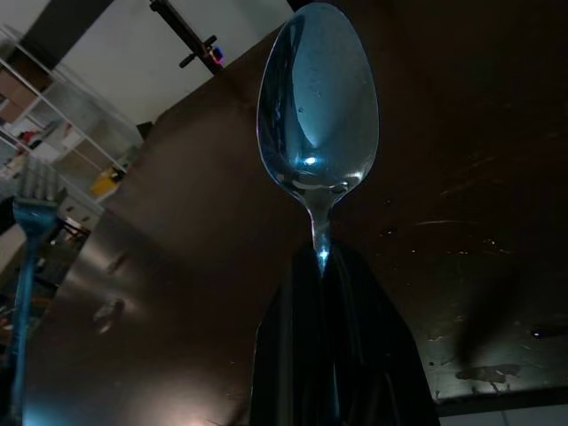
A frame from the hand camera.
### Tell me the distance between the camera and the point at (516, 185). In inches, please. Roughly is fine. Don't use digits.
seven inches

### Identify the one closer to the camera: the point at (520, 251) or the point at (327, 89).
the point at (327, 89)

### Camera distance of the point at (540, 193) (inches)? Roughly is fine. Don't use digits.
six inches

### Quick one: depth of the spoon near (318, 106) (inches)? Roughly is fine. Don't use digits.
five inches

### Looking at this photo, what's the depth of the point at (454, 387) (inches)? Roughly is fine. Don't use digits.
five inches

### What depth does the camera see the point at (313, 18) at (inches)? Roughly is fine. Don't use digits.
five inches

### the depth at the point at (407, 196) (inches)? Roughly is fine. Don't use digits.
eight inches

